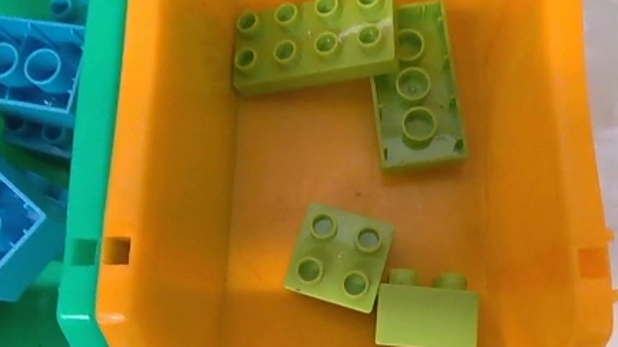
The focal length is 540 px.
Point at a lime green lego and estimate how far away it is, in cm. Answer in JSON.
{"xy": [328, 40], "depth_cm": 19.8}
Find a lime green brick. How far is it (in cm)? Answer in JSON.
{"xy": [418, 117], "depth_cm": 20.1}
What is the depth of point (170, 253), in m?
0.15
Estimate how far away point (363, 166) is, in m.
0.21
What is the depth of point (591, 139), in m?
0.13
